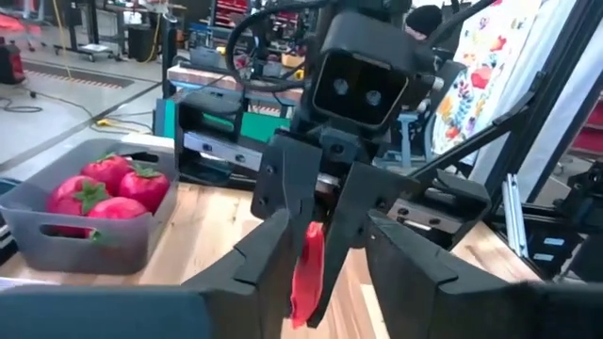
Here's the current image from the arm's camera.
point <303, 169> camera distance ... 6.0 in
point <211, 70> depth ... 62.8 in
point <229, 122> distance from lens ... 7.0 in
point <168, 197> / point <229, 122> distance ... 11.3 in
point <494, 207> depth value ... 24.0 in
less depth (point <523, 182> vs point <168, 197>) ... point <168, 197>
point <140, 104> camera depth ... 133.8 in
